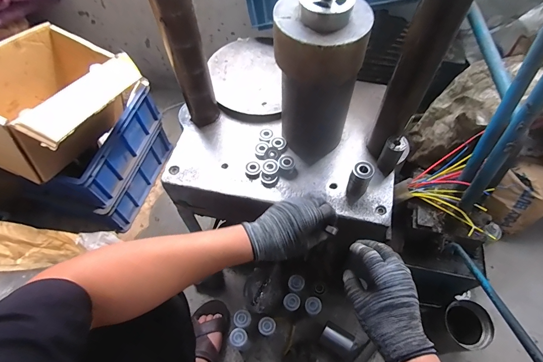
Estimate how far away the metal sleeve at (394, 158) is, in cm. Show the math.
Edge pixels: (406, 138), (378, 168)
True size: about 8.2 cm
Size in the image = sqrt((406 - 378)^2 + (168 - 138)^2) = 41 px
Focal length: about 310 px
Depth = focal length * true size / size in the image = 310 * 8.2 / 41 = 62.0 cm
